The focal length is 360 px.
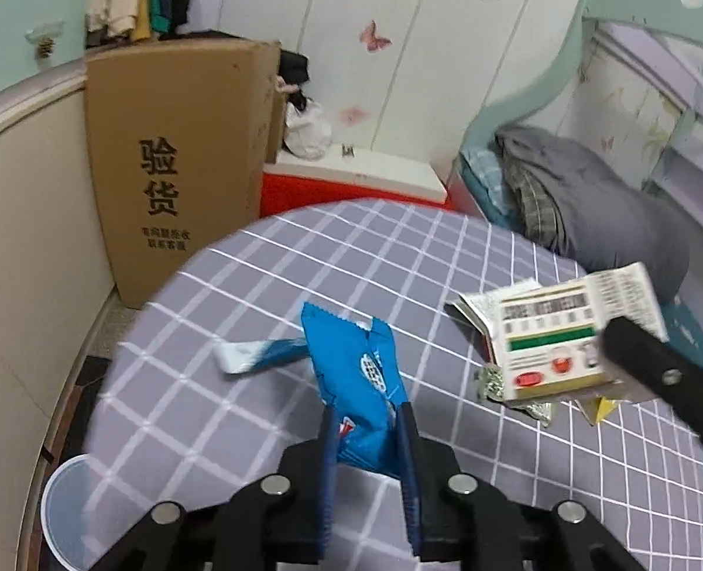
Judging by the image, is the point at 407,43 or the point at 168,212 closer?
the point at 168,212

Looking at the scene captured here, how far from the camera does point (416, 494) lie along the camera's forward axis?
0.07m

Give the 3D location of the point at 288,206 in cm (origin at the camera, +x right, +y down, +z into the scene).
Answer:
(-22.8, -29.0, 128.4)

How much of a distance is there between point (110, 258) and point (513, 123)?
63.86 inches

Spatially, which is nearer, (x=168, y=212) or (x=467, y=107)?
(x=168, y=212)

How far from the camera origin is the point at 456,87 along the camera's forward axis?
1297mm

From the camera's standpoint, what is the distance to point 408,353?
9.95 inches

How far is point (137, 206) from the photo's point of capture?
2.742 feet

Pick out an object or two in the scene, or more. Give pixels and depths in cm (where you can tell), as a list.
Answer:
- blue snack wrapper [356, 379]: 14.0 cm
- tall cardboard box [175, 168]: 78.2 cm
- grey checked cloth [245, 402]: 19.7 cm
- clear plastic bin [67, 519]

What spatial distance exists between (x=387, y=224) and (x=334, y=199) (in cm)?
93.2

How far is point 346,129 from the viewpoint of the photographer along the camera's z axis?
56.33 inches

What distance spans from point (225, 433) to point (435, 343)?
16.4cm

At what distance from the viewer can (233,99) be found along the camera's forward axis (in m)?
0.69

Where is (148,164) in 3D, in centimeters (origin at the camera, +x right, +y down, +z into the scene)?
(-50.2, -31.3, 76.2)

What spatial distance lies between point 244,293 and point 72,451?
896mm

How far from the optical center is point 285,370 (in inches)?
8.69

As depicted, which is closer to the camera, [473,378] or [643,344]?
[643,344]

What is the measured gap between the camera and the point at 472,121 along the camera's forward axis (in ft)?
4.59
